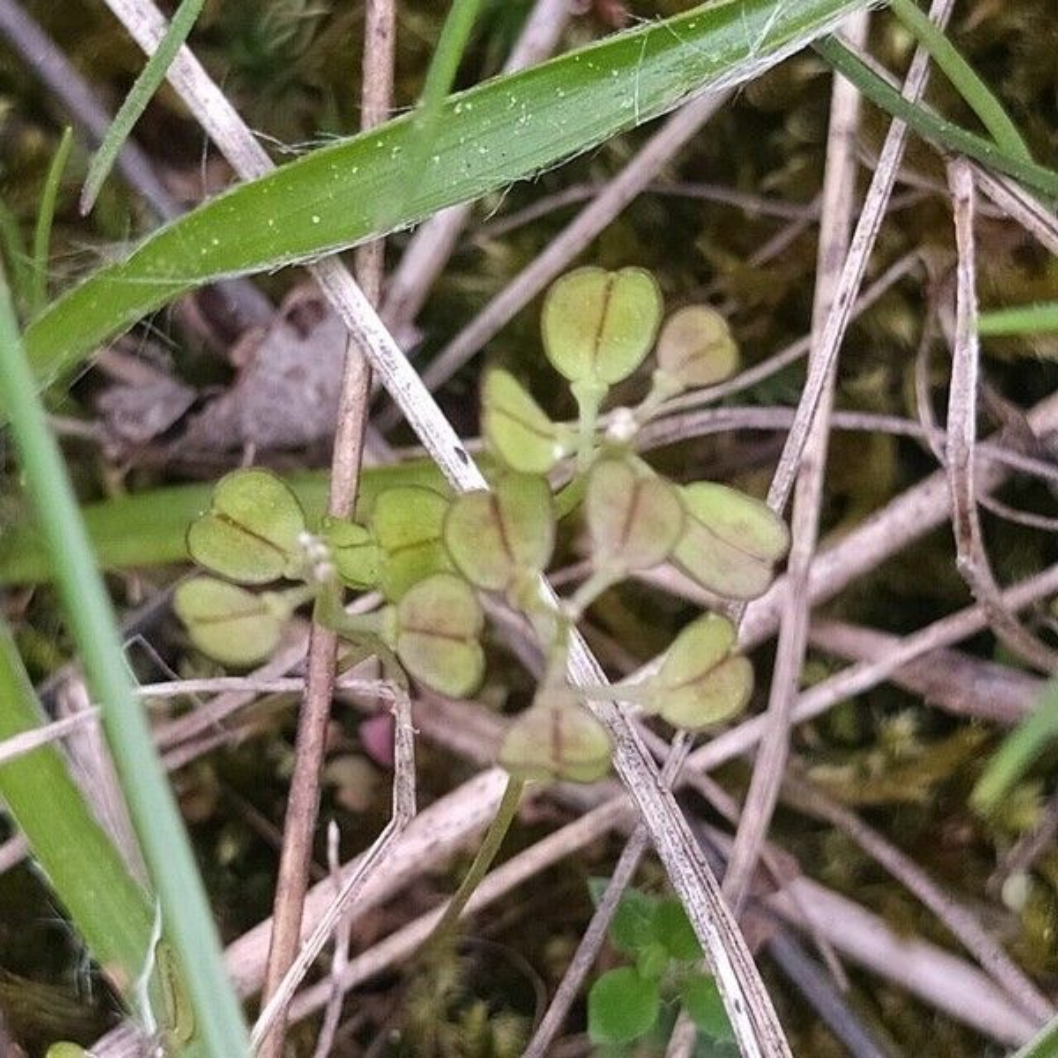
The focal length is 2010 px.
The twig at pixel (804, 476) is at a depth of 69 mm.
Out of the surface at (133, 431) and the green seed pod at pixel (441, 635), closest to the camera is the green seed pod at pixel (441, 635).
A string stretched from the green grass blade at pixel (48, 221) to the twig at pixel (804, 476) would measure 27 mm.
Seen from the camera, the green grass blade at pixel (48, 221) lies at a depth of 65 mm.
The range from the camera to the surface at (242, 330) is 74 mm.
